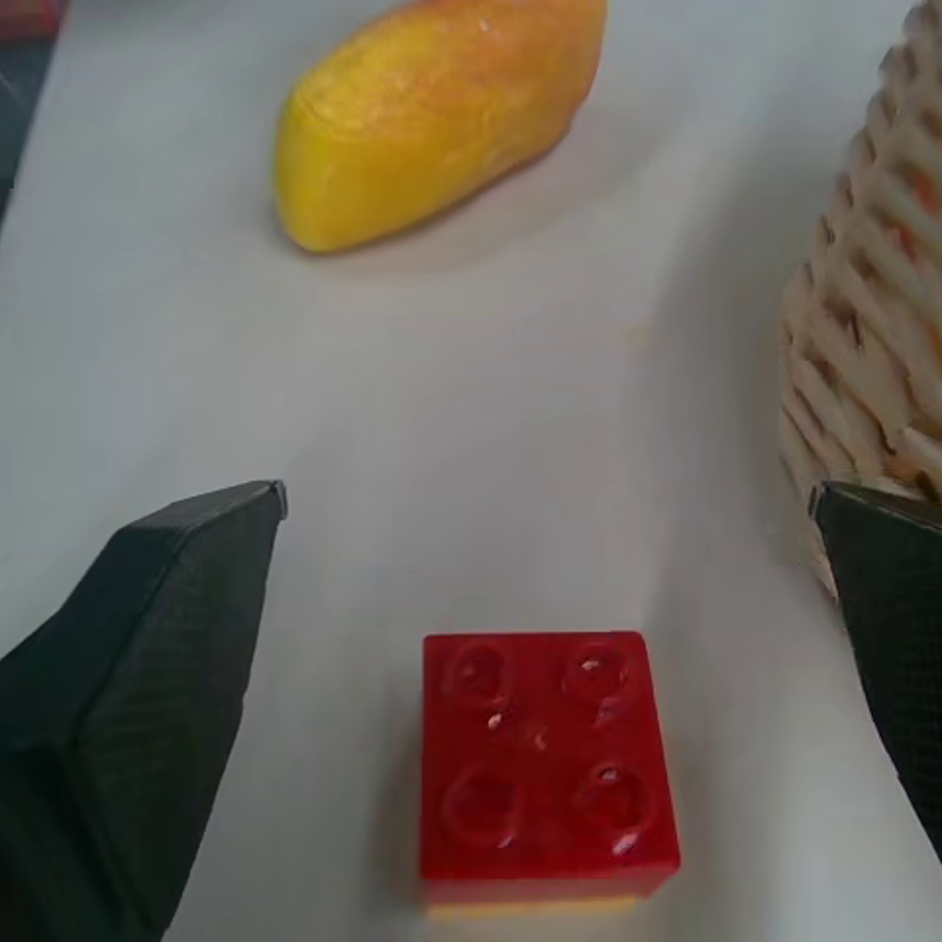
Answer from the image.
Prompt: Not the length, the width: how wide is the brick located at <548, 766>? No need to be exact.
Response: 3 centimetres

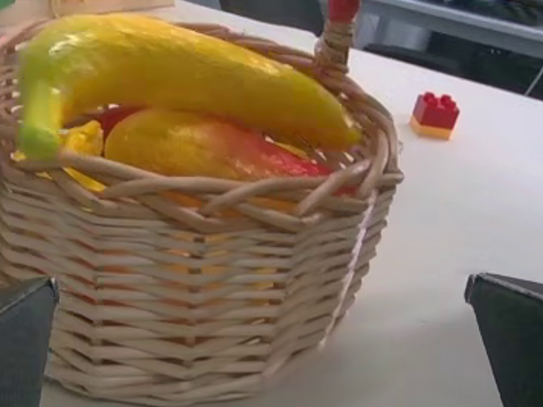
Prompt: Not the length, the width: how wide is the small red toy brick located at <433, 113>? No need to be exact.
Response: 4 centimetres

